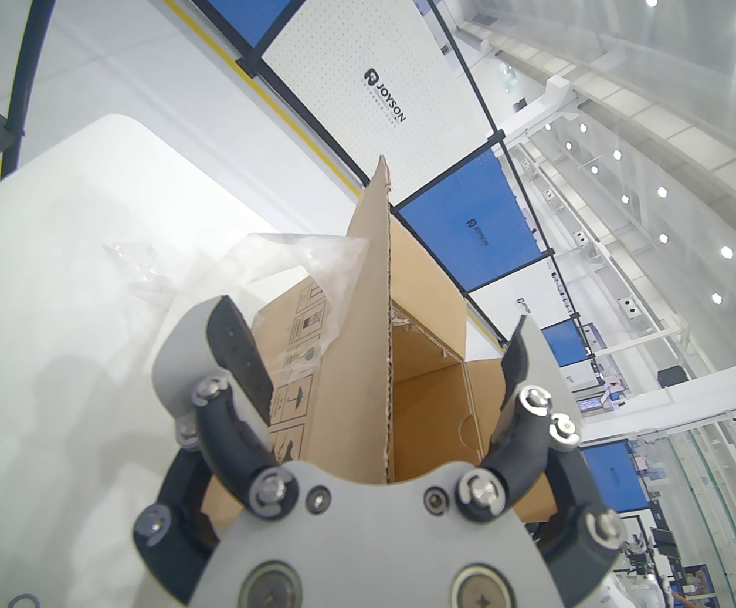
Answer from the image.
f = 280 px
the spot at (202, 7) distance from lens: 1.55 m
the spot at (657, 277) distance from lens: 4.76 m
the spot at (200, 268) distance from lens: 0.35 m
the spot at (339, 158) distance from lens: 2.19 m
